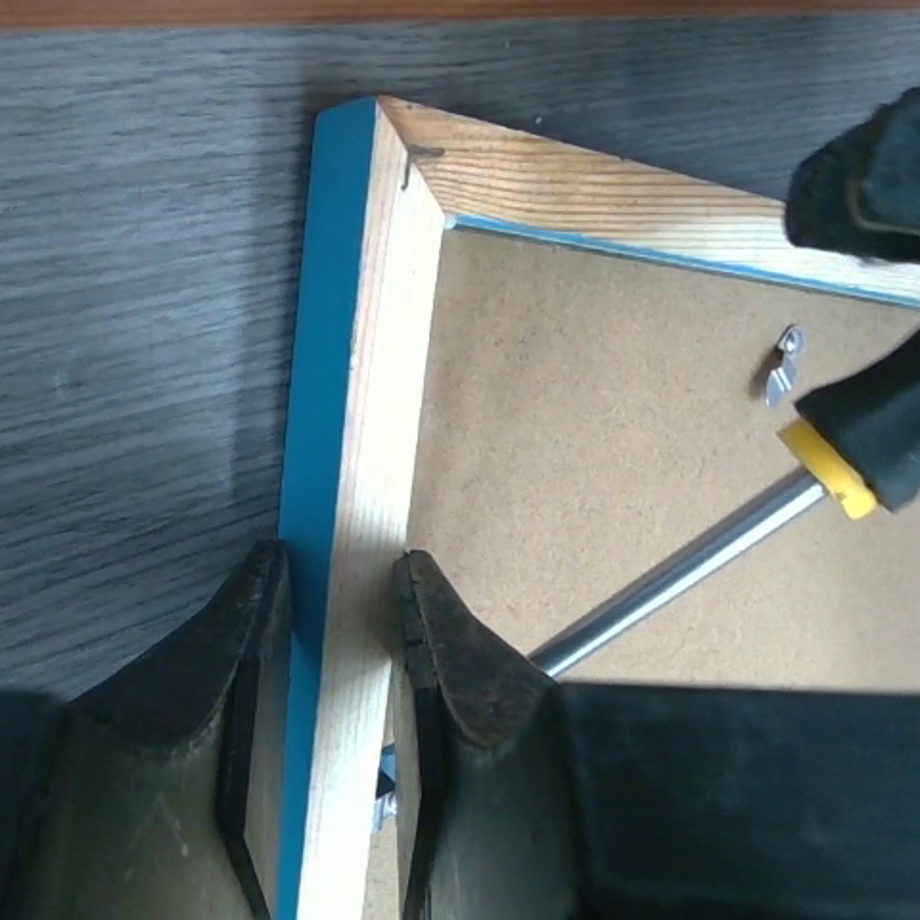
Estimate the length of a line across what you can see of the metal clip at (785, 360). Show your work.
True span ≈ 2.0 cm
Opposite edges: (775, 404), (794, 326)
Span in pixels = √((794 - 775)² + (404 - 326)²) = 80 px
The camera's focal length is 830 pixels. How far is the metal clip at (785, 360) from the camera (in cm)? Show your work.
Depth = focal length · true span / span in pixels = 830 · 2.0 / 80 = 20.8 cm
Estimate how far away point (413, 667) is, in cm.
10.3
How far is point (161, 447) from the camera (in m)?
0.137
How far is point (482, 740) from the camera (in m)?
0.061
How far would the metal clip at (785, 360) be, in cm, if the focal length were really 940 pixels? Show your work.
Depth = focal length · true span / span in pixels = 940 · 2.0 / 80 = 23.5 cm
